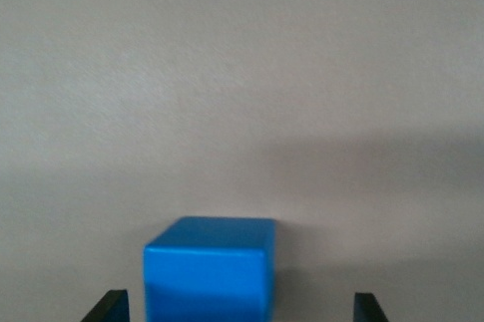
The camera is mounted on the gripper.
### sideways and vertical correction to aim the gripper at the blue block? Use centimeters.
Left: 1.3 cm; up: 2.1 cm.

